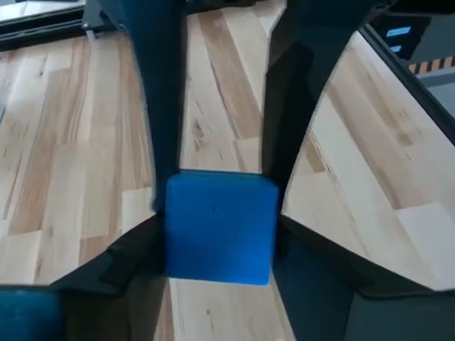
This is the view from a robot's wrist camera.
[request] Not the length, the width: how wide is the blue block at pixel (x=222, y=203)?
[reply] 0.032 m
